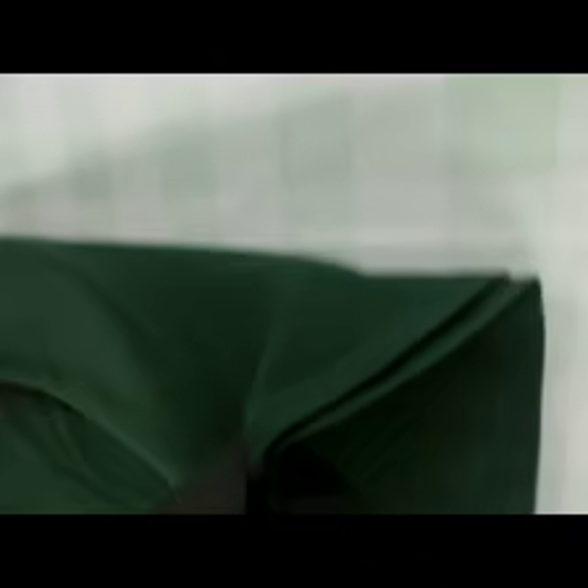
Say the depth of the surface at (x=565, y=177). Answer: 21.8 cm
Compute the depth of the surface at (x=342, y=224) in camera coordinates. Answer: 27.7 cm
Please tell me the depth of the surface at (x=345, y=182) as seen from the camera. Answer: 27.0 cm
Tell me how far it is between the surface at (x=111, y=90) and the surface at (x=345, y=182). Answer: 15.5 cm
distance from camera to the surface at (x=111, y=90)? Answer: 33.9 cm
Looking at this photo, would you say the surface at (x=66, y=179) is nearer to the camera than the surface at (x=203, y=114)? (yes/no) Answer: no
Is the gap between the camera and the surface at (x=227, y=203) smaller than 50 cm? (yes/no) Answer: yes
